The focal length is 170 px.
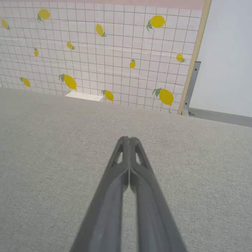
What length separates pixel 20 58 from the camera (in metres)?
1.05

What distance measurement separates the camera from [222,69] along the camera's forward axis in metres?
0.99

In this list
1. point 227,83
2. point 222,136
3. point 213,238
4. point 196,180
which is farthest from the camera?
point 227,83

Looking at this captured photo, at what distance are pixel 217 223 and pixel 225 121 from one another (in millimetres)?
1068

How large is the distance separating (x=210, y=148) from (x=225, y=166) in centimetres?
5.0

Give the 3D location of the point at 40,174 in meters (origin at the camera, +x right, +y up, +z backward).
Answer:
(-0.137, -0.077, -0.271)

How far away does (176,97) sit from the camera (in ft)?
3.12

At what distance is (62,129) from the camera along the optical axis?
370mm

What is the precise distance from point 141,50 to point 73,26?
0.37m

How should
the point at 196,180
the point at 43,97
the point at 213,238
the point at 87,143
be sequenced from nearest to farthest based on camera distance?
the point at 213,238 → the point at 196,180 → the point at 87,143 → the point at 43,97

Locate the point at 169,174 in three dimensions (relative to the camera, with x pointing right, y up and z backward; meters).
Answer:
(0.071, -0.081, -0.286)

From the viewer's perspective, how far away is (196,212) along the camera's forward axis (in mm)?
236

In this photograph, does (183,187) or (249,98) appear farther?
(249,98)

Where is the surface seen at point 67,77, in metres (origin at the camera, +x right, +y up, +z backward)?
(-0.356, 0.294, -1.045)

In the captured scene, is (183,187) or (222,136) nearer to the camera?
(183,187)

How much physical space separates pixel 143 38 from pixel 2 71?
0.98 metres

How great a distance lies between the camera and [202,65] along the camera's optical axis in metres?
1.00

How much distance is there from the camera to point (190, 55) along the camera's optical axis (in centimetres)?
82.1

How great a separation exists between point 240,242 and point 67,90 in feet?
3.58

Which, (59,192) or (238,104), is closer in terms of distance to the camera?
(59,192)

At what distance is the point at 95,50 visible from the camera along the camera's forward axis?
35.96 inches

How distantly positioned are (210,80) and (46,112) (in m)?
0.96

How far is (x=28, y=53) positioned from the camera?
3.342 ft
